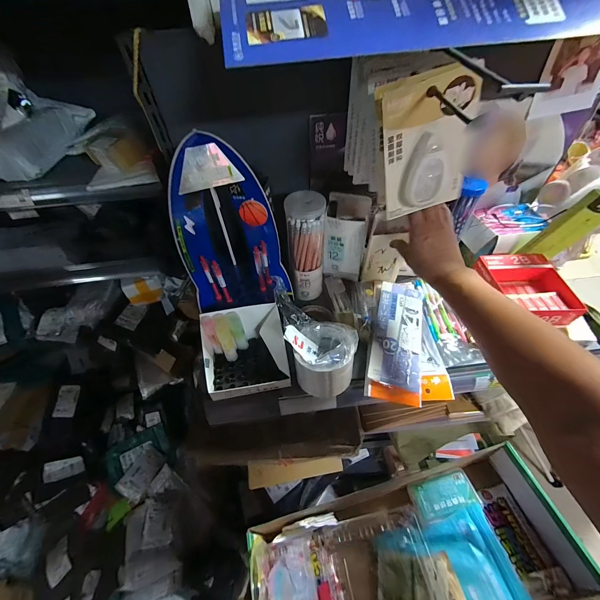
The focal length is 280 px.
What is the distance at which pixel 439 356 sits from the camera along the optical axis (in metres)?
0.485

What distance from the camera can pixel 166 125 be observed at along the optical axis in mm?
425

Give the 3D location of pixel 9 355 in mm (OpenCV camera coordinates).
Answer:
(-1283, 245, 1253)

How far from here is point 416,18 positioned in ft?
0.858

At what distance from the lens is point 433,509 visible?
0.366 metres

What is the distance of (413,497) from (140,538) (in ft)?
4.172

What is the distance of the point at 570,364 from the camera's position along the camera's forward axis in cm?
25.4

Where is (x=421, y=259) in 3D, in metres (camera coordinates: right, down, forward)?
(0.182, -0.060, 0.424)

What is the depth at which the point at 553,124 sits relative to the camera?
484 millimetres

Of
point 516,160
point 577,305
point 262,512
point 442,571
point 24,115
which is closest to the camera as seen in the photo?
point 442,571

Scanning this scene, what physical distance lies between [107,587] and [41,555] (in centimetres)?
27.3

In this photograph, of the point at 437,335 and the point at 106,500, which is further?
the point at 106,500

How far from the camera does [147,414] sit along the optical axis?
4.318ft

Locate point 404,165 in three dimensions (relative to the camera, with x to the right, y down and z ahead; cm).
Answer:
(13.2, -17.0, 35.8)

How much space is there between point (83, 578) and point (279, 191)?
1554mm

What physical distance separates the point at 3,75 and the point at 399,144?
3.173 feet

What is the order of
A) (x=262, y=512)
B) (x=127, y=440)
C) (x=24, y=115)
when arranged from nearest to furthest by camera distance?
(x=24, y=115) → (x=262, y=512) → (x=127, y=440)

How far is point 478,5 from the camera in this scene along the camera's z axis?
0.866ft

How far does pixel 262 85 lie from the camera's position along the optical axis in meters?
0.404

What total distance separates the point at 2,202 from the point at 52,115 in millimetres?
270

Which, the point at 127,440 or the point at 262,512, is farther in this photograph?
the point at 127,440

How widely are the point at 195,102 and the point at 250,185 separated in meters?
0.150

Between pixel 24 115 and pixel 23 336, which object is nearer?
pixel 24 115
